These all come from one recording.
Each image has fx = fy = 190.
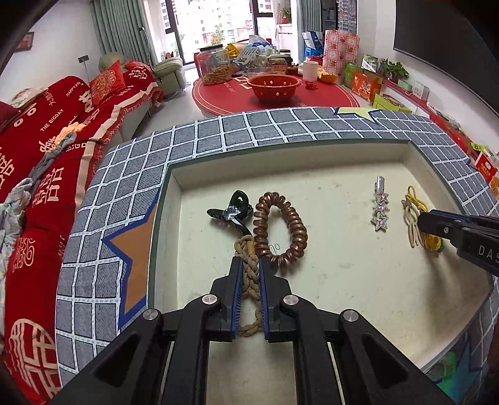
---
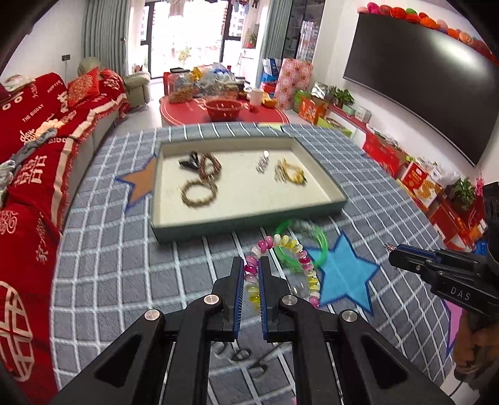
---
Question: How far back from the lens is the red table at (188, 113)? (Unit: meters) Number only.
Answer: 0.831

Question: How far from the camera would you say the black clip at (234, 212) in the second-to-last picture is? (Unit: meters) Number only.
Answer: 0.146

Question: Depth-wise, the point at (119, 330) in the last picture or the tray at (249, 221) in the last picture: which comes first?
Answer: point at (119, 330) in the last picture

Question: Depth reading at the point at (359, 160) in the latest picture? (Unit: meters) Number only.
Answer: 0.469

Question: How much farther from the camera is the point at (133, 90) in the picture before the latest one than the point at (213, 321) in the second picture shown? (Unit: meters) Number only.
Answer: 1.079

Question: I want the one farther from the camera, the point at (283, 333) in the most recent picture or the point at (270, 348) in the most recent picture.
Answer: point at (270, 348) in the most recent picture

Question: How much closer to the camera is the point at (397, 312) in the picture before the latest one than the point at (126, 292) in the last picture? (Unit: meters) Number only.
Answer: 0.073

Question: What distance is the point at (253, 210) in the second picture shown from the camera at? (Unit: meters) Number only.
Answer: 0.278

